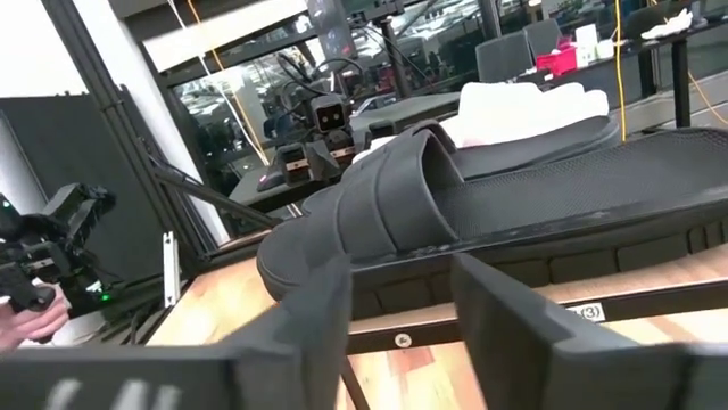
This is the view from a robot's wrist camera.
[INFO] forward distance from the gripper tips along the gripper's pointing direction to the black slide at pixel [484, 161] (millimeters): 170
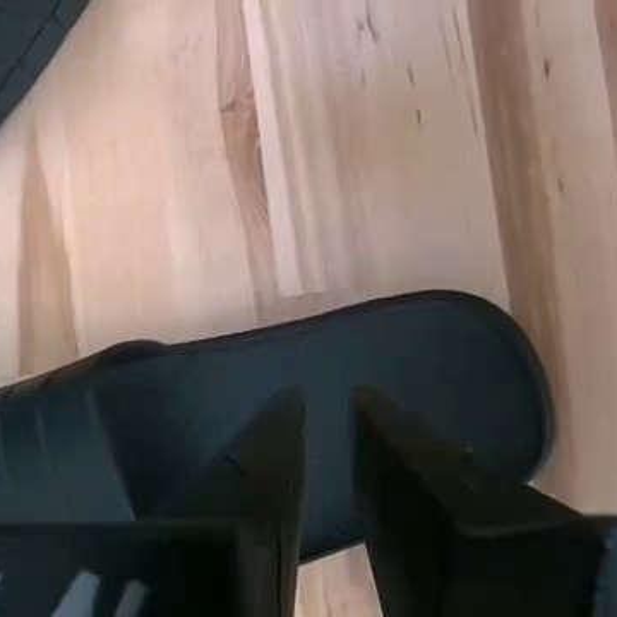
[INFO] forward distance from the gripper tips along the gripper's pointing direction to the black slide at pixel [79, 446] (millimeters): 53
